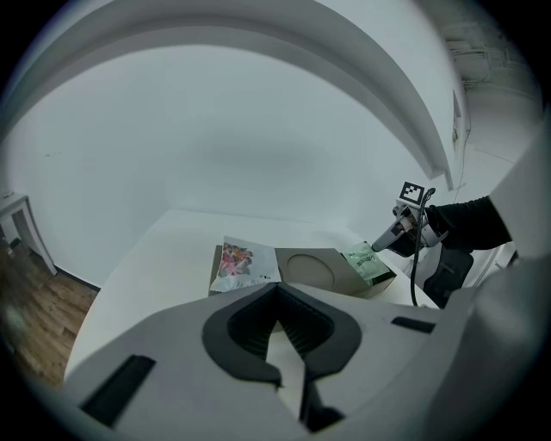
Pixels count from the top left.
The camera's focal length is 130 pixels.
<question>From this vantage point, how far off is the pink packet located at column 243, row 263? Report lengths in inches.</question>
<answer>Roughly 6.3 in.</answer>
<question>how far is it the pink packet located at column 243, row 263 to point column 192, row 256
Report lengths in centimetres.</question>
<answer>Around 15.9 cm, point to point.</answer>
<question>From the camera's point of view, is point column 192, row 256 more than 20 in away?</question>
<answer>no</answer>
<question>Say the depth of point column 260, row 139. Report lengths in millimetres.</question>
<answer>Point column 260, row 139 sits about 371 mm away.</answer>
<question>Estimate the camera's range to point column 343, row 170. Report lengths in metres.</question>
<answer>0.495 m, roughly.</answer>
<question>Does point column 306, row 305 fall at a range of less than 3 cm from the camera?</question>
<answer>no</answer>
